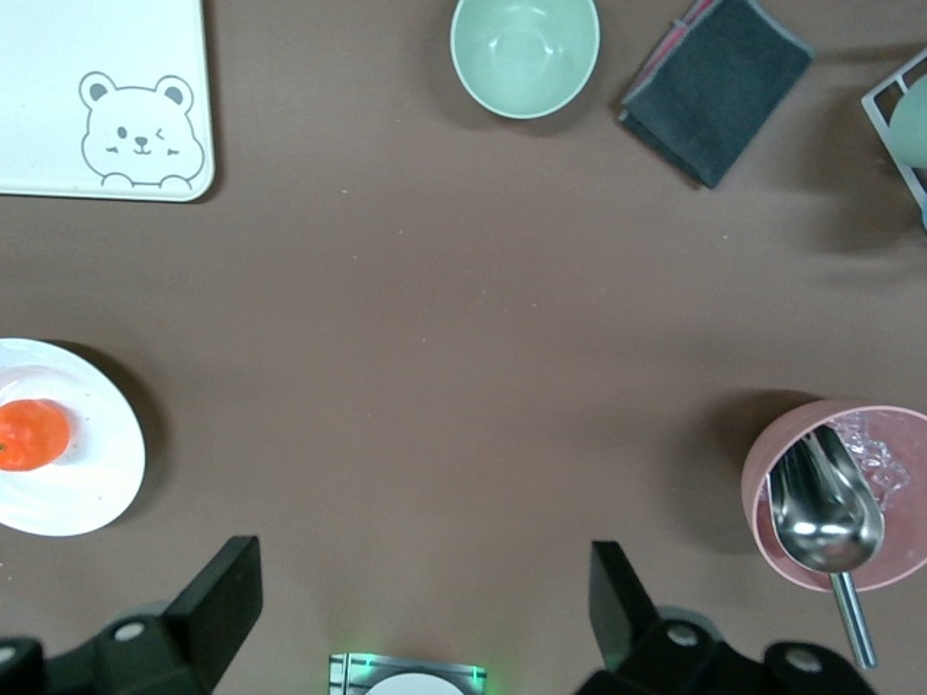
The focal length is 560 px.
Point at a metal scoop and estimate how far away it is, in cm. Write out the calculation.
Pixel: (826, 524)
Edges: (805, 568), (884, 526)
Size in the image = √((884 - 805)² + (568 - 526)²) = 89 px
Physical size ≈ 8.3 cm
Distance from the camera = focal length · physical size / size in the image = 560 · 8.3 / 89 = 52.2 cm
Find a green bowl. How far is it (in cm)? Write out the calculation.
Pixel: (523, 52)
Edges: (452, 60), (597, 60)
Size in the image = 597 - 452 = 145 px
Physical size ≈ 12.0 cm
Distance from the camera = focal length · physical size / size in the image = 560 · 12.0 / 145 = 46.3 cm
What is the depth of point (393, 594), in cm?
66.6
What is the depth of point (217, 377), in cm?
59.3
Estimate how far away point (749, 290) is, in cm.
55.9
